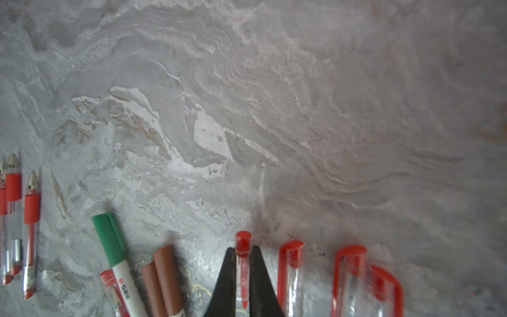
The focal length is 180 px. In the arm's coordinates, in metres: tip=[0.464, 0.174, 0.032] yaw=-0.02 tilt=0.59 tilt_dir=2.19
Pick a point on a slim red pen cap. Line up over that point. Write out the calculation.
Slim red pen cap: at (243, 242)
Going straight down, the gripper lands at: (248, 243)
Offset right in the image ≈ 0.004 m
Offset up in the image ≈ 0.009 m
Image right, in the arm's axes = (cos(yaw), sin(yaw)) = (cos(-0.02), sin(-0.02)) = (1.000, -0.020)
Image up, in the arm's axes = (-sin(yaw), cos(yaw)) = (0.020, 1.000)
Move = offset right * image right + offset up * image up = 0.004 * (1.000, -0.020) + 0.009 * (0.020, 1.000) = (0.004, 0.009) m
Goal = tip + move = (0.464, 0.174) + (0.004, 0.009) = (0.468, 0.183) m
Length of the move = sqrt(0.004^2 + 0.009^2) = 0.010 m
Lined up before moving (within 0.02 m)? 0.010 < 0.02, so yes
